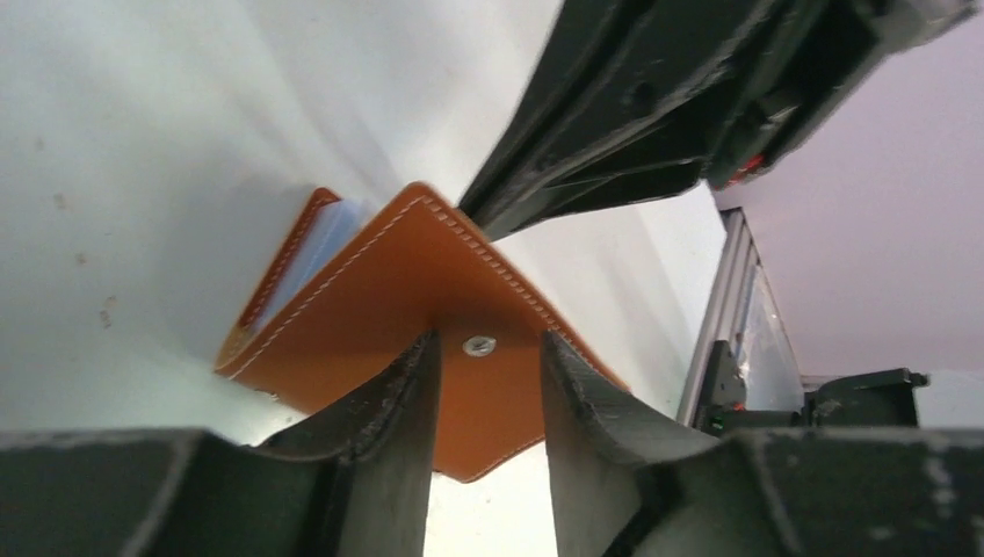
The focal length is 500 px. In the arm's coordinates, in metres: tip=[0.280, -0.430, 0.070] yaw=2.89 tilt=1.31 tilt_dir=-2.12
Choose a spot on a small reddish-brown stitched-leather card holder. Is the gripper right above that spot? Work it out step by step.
Small reddish-brown stitched-leather card holder: at (418, 277)
Going straight down, the gripper lands at: (489, 339)
Gap right in the picture: about -0.026 m
Gap up in the picture: about 0.013 m
Picture right, in the arm's axes = (cos(yaw), sin(yaw)) = (cos(2.89), sin(2.89)) = (-0.969, 0.249)
Picture up, in the arm's axes = (-sin(yaw), cos(yaw)) = (-0.249, -0.969)
Move = gap right * picture right + gap up * picture up = -0.026 * (-0.969, 0.249) + 0.013 * (-0.249, -0.969) = (0.022, -0.019) m
Goal = tip + move = (0.280, -0.430) + (0.022, -0.019) = (0.302, -0.449) m
Distance to move = sqrt(0.022^2 + (-0.019)^2) = 0.029 m
Lined up (within 0.02 m)? 0.029 >= 0.02, so no
